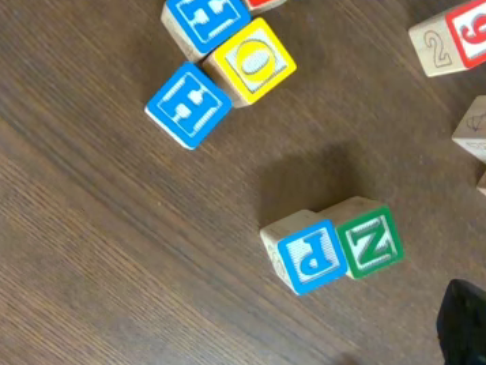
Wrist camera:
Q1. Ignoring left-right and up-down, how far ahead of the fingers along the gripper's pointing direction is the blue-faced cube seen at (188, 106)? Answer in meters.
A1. 0.124 m.

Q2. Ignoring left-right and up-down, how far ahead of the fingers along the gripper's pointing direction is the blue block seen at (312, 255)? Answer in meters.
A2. 0.103 m.

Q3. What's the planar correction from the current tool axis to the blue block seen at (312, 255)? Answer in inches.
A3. It's 2.3 in to the right and 2.5 in down in the gripper's frame.

